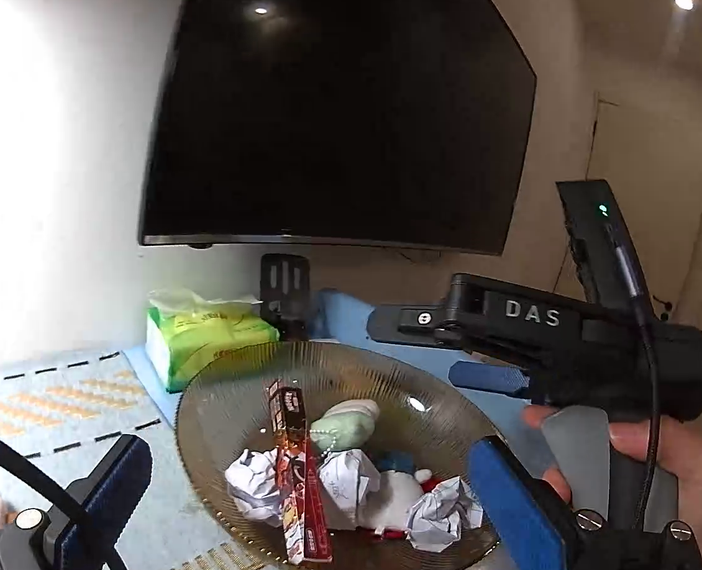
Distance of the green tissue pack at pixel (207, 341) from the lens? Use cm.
37.3
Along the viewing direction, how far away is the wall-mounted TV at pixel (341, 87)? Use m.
0.384
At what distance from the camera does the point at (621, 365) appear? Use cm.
11.7
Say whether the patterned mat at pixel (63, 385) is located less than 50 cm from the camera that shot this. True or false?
true
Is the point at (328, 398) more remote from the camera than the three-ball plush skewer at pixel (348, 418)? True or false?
true
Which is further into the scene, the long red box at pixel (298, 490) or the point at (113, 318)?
point at (113, 318)
